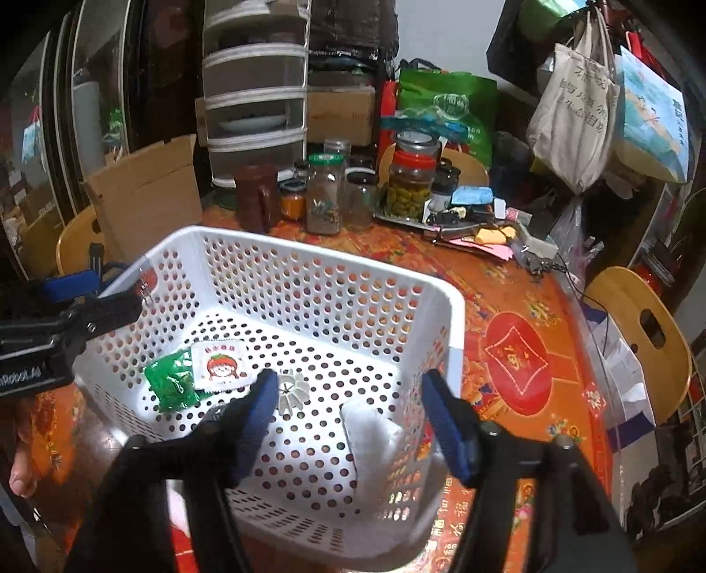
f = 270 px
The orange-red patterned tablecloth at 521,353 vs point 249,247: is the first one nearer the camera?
no

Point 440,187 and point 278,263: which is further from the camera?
point 440,187

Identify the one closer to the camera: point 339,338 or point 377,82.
point 339,338

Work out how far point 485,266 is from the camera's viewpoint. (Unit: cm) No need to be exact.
47

